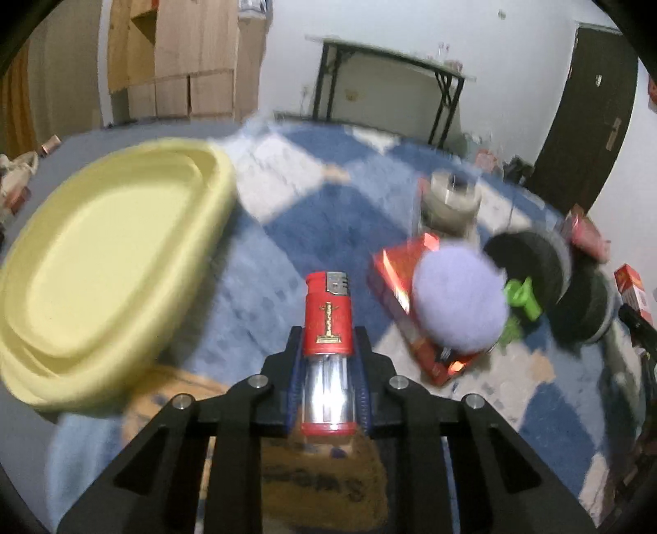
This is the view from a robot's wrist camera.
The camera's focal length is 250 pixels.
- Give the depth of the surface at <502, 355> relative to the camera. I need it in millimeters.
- approximately 138 millimeters
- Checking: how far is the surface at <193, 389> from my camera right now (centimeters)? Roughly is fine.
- approximately 11 centimeters
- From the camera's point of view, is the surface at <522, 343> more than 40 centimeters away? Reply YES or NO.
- NO
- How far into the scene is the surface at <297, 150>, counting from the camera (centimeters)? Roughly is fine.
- approximately 27 centimeters
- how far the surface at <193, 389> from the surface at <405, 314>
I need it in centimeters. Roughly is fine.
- approximately 12 centimeters
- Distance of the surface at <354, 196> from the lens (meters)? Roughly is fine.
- approximately 0.22 meters
